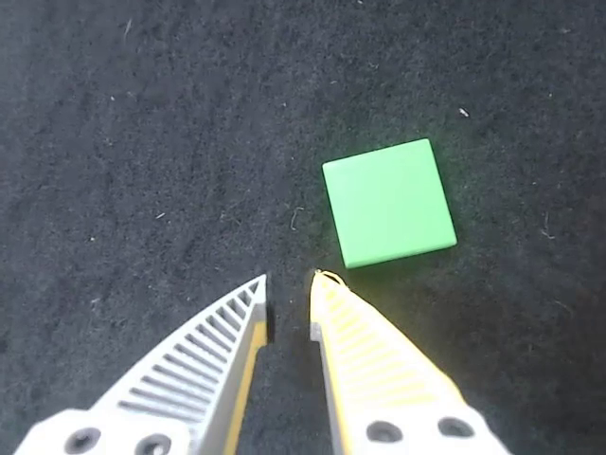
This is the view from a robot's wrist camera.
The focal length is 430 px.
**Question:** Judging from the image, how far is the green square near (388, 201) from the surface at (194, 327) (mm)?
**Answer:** Estimated: 70 mm.

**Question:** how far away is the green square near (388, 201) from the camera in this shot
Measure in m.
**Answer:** I'd estimate 0.136 m.

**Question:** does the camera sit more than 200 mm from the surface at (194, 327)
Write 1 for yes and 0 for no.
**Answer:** 0

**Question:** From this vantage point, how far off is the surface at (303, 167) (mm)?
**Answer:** I'd estimate 151 mm.

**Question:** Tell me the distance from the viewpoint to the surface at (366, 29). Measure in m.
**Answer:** Roughly 0.156 m from the viewpoint.

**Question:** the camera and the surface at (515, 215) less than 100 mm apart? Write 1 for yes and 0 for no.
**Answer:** 0

